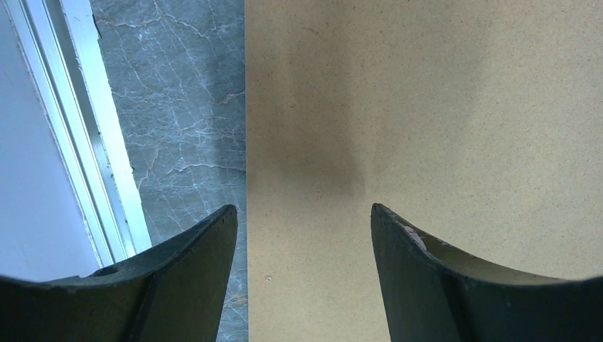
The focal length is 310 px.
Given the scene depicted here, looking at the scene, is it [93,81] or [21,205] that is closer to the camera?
[93,81]

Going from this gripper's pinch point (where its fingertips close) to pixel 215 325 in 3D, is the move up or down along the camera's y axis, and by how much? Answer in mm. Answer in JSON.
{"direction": "down", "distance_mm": 38}

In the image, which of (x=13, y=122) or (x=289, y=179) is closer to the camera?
(x=289, y=179)

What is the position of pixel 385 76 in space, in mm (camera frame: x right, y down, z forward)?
(36, -43, 139)

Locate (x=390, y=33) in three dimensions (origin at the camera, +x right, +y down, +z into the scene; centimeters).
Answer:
(3.6, -5.9, 13.2)

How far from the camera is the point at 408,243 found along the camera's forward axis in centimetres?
9.4

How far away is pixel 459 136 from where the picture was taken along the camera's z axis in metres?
0.149

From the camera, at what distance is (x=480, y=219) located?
6.64 inches

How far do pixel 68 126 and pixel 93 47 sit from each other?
86 millimetres

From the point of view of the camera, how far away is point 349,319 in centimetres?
20.8

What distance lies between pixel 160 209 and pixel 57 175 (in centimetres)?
10.9

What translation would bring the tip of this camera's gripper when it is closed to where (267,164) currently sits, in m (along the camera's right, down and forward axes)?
(-0.018, -0.023, 0.012)

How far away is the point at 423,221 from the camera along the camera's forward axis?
17.1 cm

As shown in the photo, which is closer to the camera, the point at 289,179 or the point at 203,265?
the point at 203,265

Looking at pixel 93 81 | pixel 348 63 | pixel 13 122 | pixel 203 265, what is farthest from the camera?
pixel 13 122

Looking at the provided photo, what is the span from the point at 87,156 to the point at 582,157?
0.913ft

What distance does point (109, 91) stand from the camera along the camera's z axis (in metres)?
0.156

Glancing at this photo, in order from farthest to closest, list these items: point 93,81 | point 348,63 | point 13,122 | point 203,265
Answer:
point 13,122
point 93,81
point 348,63
point 203,265

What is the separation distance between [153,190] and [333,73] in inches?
4.66

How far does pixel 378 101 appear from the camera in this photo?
14.4cm

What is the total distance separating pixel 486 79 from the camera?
0.450 feet

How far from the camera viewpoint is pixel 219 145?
159 mm

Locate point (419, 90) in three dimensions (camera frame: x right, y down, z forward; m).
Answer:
(0.052, -0.038, 0.141)

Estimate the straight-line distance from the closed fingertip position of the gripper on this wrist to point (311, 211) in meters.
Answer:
0.024

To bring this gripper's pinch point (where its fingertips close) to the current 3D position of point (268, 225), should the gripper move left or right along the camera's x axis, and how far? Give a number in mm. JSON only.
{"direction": "left", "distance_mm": 20}

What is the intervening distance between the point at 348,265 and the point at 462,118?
10.5 centimetres

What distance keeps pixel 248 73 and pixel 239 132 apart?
0.030 meters
